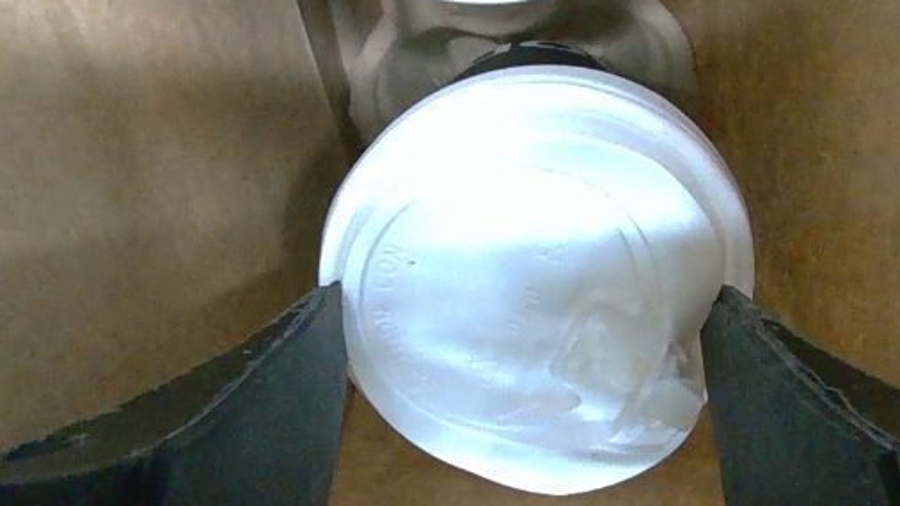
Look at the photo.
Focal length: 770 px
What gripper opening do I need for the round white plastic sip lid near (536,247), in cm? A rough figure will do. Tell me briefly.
7 cm or so.

